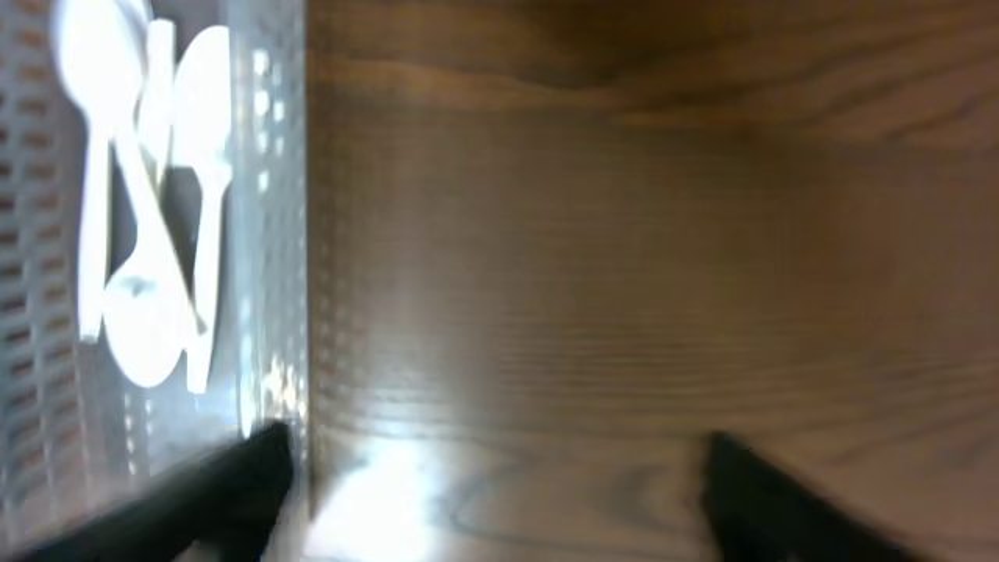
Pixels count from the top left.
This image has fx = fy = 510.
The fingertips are 6.5 in off the table.
